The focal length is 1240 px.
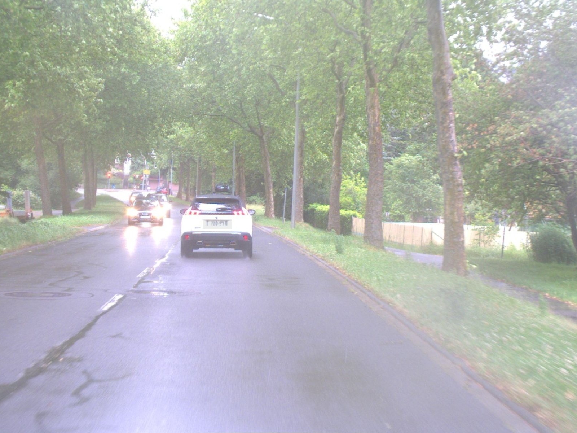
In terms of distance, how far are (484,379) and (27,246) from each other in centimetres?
2316

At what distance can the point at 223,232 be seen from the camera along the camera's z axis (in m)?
29.1

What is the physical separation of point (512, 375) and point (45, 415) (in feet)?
12.7

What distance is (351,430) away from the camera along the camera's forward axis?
27.1 ft

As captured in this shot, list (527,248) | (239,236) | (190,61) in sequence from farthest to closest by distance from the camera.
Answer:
(190,61) → (527,248) → (239,236)

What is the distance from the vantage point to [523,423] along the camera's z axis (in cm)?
863

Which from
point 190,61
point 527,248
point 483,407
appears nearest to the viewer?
point 483,407

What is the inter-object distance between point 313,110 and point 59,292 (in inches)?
1741

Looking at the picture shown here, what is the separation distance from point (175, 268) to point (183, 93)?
2032 inches

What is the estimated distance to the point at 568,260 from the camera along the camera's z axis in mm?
54557

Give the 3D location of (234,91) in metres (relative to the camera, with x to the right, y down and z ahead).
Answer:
(-3.38, -7.71, 76.78)

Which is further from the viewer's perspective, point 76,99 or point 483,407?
point 76,99

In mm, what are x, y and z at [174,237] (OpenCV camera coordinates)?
(-2701, 504, 29086)

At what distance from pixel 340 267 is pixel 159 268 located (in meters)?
4.20

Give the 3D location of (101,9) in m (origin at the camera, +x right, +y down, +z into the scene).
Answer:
(-5.74, -6.30, 37.74)

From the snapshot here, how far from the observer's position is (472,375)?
1104 cm

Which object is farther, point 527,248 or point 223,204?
point 527,248

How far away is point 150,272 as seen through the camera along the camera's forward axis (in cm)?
2374

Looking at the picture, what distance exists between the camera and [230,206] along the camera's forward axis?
29.2 m

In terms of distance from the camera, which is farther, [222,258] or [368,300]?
[222,258]

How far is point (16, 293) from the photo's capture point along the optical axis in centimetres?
1826

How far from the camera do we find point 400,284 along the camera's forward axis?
19.8 m

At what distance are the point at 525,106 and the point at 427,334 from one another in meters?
29.1
